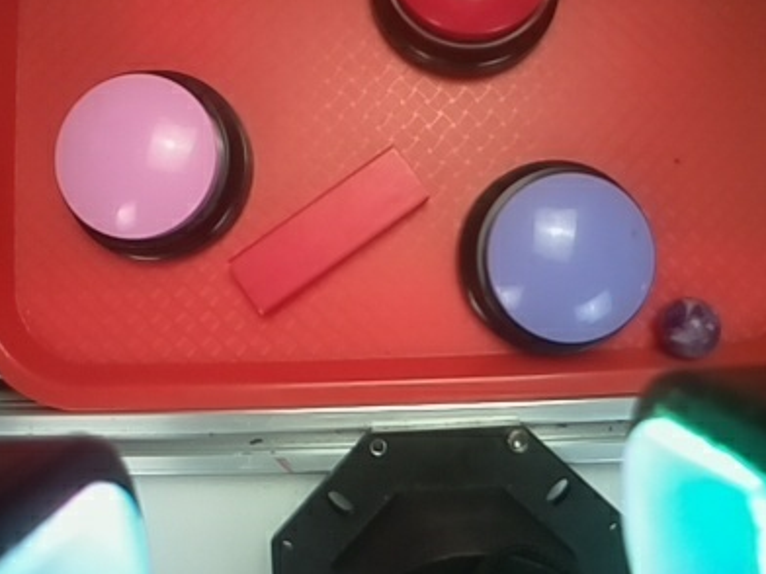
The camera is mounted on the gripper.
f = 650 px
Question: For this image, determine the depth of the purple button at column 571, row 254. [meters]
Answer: 0.265m

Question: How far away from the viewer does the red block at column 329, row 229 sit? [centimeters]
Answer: 29.1cm

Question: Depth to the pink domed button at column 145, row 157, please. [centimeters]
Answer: 26.9cm

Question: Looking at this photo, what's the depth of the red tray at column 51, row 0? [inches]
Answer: 12.2in

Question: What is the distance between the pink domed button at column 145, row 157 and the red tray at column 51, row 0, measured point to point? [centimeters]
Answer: 11.4cm

